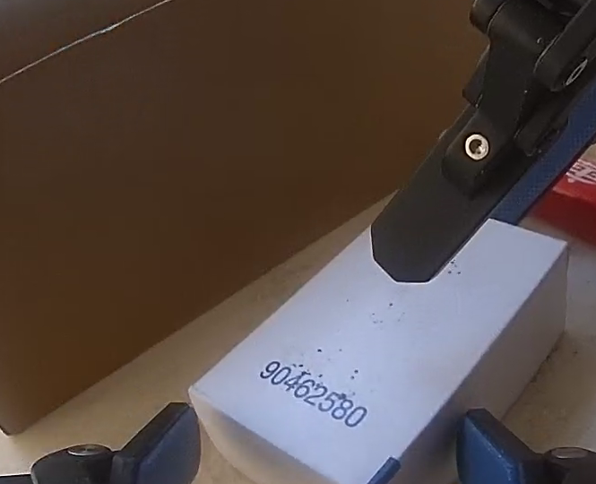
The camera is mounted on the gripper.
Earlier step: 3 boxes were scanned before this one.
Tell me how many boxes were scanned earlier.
3 boxes
Depth reading at the white box at (379,364)?
142 mm
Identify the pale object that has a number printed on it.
It is a white rectangular box.
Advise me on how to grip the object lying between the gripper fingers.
Hold it gently by opposite sides.
Report the depth value at the spot at (110,211).
193 mm
The point at (39,28) or the point at (133,282): which one is farther away from the camera?
the point at (39,28)
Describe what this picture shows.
A white box with printed digits lies on a light surface beside a large brown cardboard surface, with black and blue gripper parts around it and a bit of something red at the right.
What is the direct line distance between the white box at (379,364) and the spot at (110,211)?
96 mm
